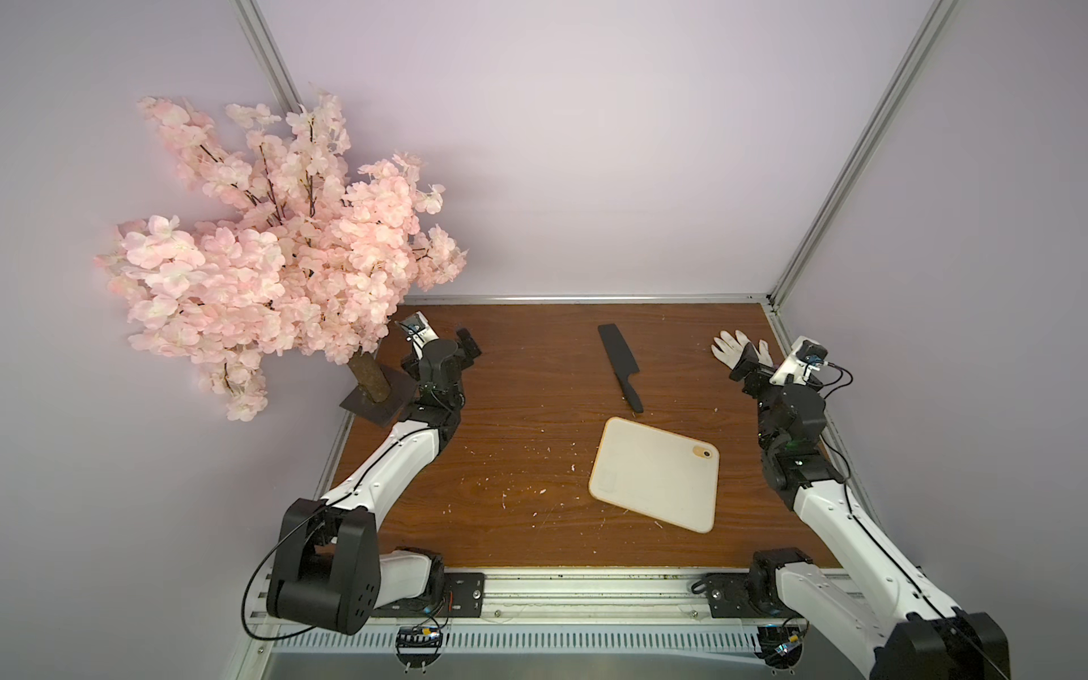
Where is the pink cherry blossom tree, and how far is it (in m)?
(351, 242), 0.652 m
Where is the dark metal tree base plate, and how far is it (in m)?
(358, 403), 1.024 m
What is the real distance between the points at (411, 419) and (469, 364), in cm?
19.8
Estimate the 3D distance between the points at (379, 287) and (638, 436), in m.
0.643
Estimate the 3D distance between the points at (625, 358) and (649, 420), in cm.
18.5
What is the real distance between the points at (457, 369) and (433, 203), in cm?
28.0
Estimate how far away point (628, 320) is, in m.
1.201
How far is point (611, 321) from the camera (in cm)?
120.2
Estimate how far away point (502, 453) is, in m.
0.932
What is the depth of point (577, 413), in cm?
99.3
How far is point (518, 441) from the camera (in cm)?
95.1
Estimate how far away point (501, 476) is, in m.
0.899
